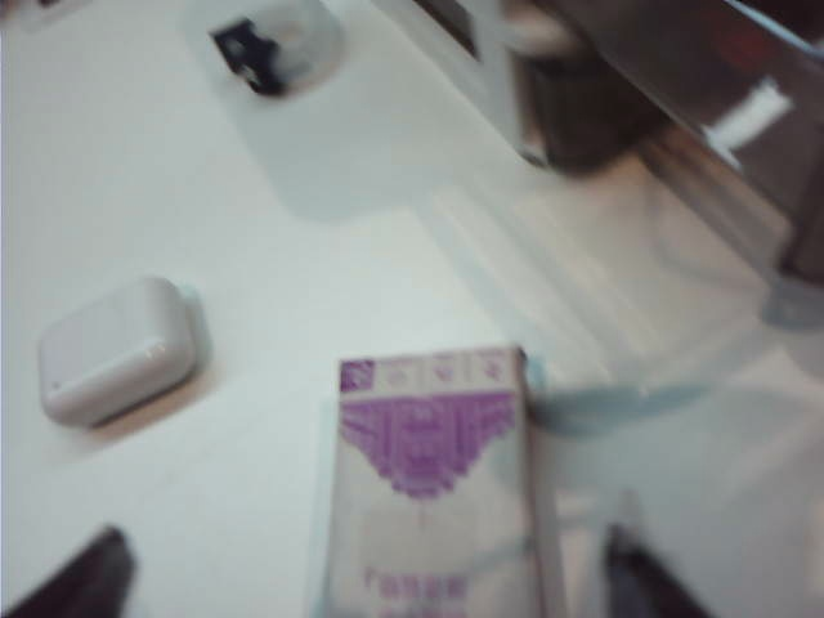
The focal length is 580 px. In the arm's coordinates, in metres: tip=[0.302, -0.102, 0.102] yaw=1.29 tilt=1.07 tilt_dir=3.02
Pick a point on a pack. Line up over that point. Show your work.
Pack: at (437, 504)
Spot straight below the gripper: (436, 581)
Error right in the picture ≈ 0.000 m
Error up in the picture ≈ 0.017 m
Picture right, in the arm's axes = (cos(yaw), sin(yaw)) = (cos(1.29), sin(1.29)) = (0.277, 0.961)
Picture up, in the arm's axes = (-sin(yaw), cos(yaw)) = (-0.961, 0.277)
Move = error right * picture right + error up * picture up = 0.000 * (0.277, 0.961) + 0.017 * (-0.961, 0.277) = (-0.016, 0.005) m
New position = tip + move = (0.302, -0.102) + (-0.016, 0.005) = (0.286, -0.097) m
Length of the move = sqrt((-0.016)^2 + 0.005^2) = 0.017 m
Lined up before the move (within 0.02 m)? 0.017 < 0.02, so yes
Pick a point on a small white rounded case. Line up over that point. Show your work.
Small white rounded case: at (120, 349)
Spot straight below the gripper: (436, 581)
Error right in the picture ≈ -0.111 m
Error up in the picture ≈ 0.073 m
Picture right, in the arm's axes = (cos(yaw), sin(yaw)) = (cos(1.29), sin(1.29)) = (0.277, 0.961)
Picture up, in the arm's axes = (-sin(yaw), cos(yaw)) = (-0.961, 0.277)
Move = error right * picture right + error up * picture up = -0.111 * (0.277, 0.961) + 0.073 * (-0.961, 0.277) = (-0.101, -0.086) m
New position = tip + move = (0.302, -0.102) + (-0.101, -0.086) = (0.201, -0.188) m
Length of the move = sqrt((-0.101)^2 + (-0.086)^2) = 0.133 m
Lined up before the move (within 0.02 m)? 0.133 >= 0.02, so no
